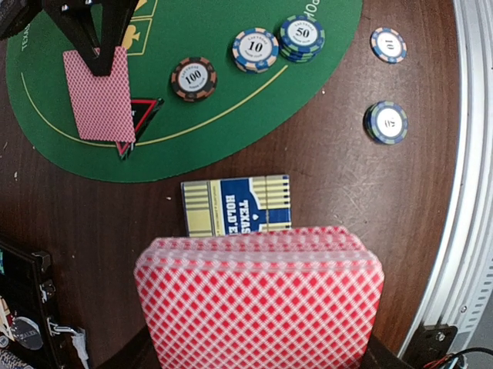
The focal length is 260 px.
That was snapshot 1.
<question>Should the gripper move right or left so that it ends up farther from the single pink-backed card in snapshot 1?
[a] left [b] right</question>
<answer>b</answer>
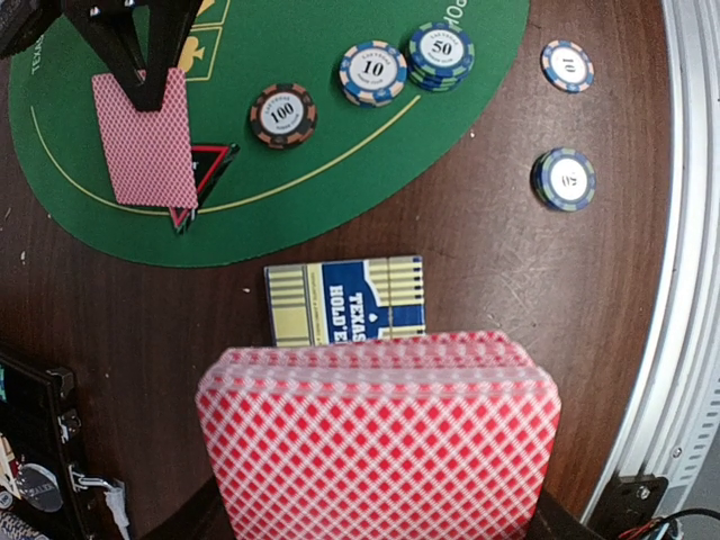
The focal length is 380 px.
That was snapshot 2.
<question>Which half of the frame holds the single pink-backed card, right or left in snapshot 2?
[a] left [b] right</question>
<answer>a</answer>
